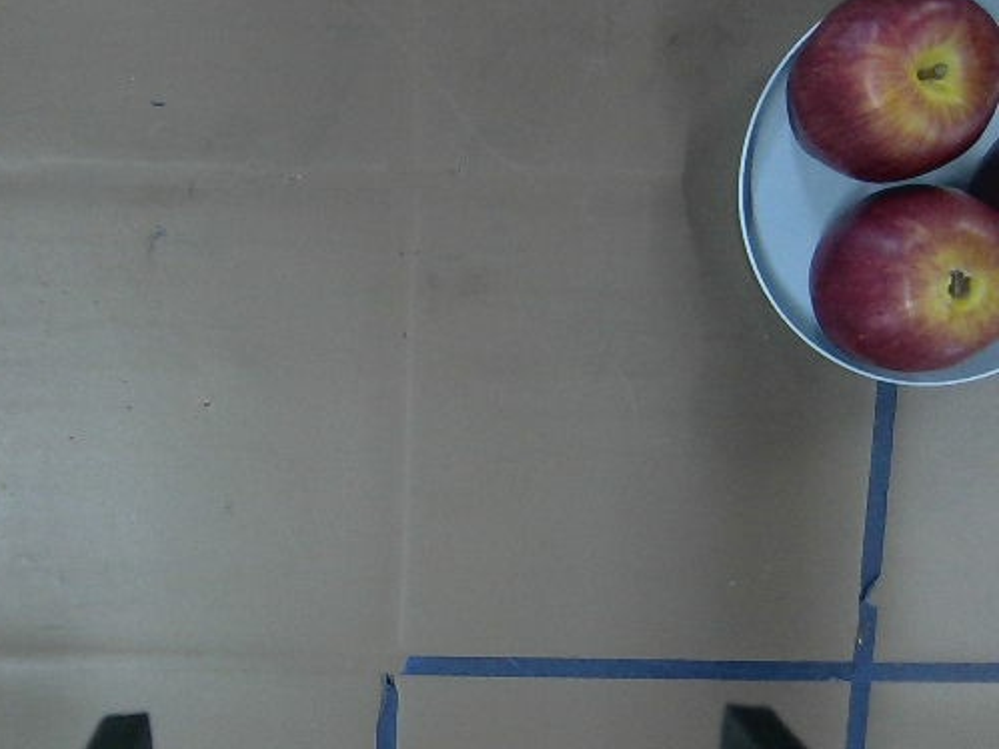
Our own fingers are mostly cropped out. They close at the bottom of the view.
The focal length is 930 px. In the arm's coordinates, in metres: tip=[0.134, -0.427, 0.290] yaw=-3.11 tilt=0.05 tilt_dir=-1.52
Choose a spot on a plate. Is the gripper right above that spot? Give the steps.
Plate: at (791, 195)
Going straight down, the gripper lands at: (390, 487)
Error right in the image ≈ 0.187 m
Error up in the image ≈ 0.136 m
Image right, in the arm's axes = (cos(yaw), sin(yaw)) = (cos(-3.11), sin(-3.11)) = (-1.000, -0.032)
Image up, in the arm's axes = (-sin(yaw), cos(yaw)) = (0.032, -1.000)
Move = error right × image right + error up × image up = 0.187 × (-1.000, -0.032) + 0.136 × (0.032, -1.000) = (-0.183, -0.142) m
Goal = tip + move = (0.134, -0.427) + (-0.183, -0.142) = (-0.049, -0.569) m
Length of the move = √((-0.183)² + (-0.142)²) = 0.232 m
Lined up (within 0.02 m)? 0.232 ≥ 0.02, so no
